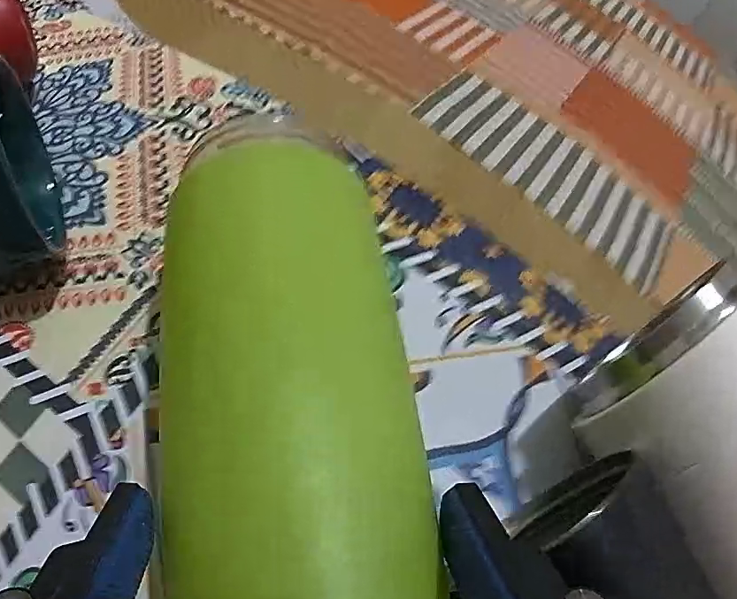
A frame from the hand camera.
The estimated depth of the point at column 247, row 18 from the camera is 0.554 metres.
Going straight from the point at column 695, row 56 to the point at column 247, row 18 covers 0.817 metres.
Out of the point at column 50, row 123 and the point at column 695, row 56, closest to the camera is the point at column 50, row 123.
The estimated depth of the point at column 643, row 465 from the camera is 0.118 metres.
